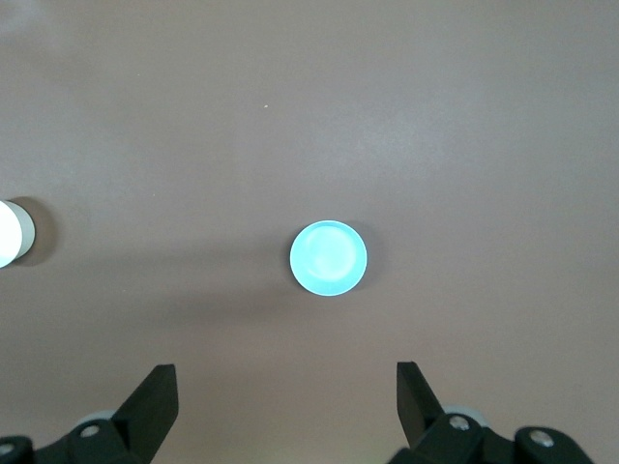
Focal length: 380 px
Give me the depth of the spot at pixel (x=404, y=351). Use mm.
around 647 millimeters
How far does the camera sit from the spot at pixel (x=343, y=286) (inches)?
around 23.8 inches
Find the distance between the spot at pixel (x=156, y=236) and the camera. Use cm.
around 63.8 centimeters
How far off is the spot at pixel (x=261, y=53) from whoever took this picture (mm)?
around 593 millimeters
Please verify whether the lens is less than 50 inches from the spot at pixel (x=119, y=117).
yes
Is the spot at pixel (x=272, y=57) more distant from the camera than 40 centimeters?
yes
